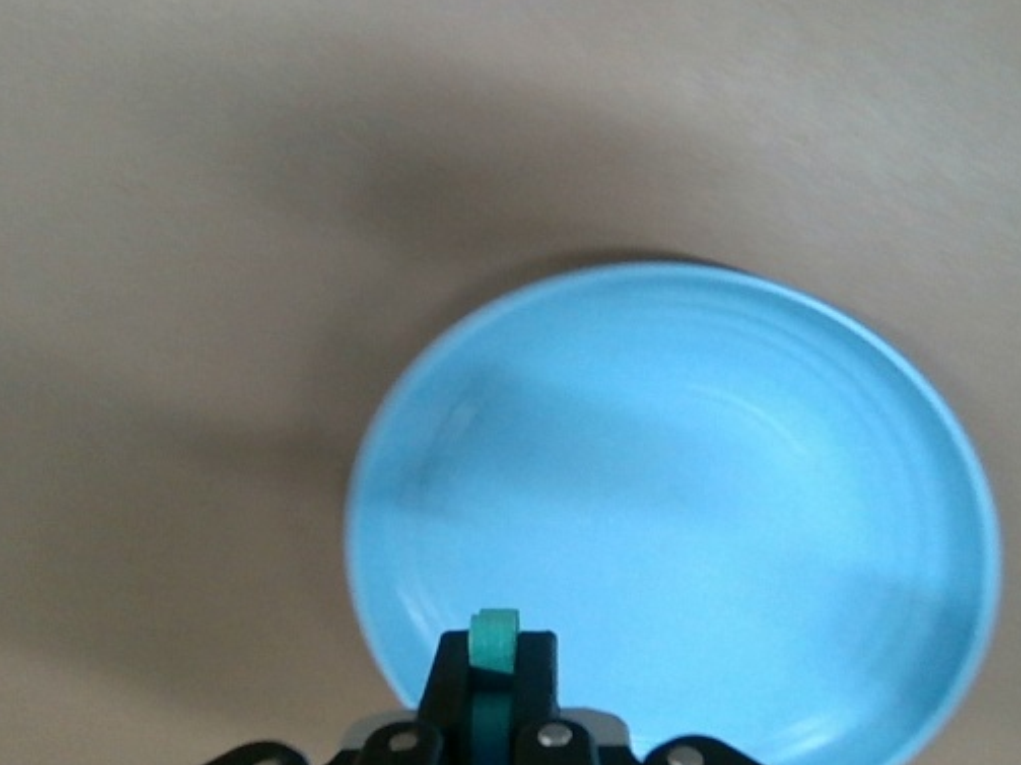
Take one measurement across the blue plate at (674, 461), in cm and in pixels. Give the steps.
True size ≈ 19.0 cm
Edge pixels: (366, 439), (998, 586)
Size in pixels = √((998 − 366)² + (586 − 439)²) = 649 px
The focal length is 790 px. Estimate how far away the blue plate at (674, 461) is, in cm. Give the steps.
Depth = focal length × true size / size in pixels = 790 × 19.0 / 649 = 23.1 cm
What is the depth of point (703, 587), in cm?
26.1
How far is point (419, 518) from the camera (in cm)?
26.2
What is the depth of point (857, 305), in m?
0.232
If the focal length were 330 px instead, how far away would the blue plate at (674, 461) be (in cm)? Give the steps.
Depth = focal length × true size / size in pixels = 330 × 19.0 / 649 = 9.7 cm
